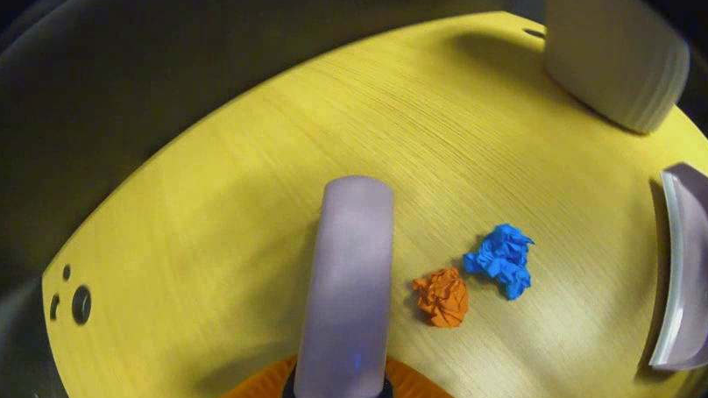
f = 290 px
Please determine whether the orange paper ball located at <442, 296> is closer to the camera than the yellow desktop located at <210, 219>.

Yes.

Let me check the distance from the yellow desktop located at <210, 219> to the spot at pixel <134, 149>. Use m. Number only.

0.161

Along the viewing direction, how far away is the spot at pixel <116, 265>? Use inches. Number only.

8.6

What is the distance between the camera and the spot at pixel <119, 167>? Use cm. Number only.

25.2

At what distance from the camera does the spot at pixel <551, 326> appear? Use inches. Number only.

5.4

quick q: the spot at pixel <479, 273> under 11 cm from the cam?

No.

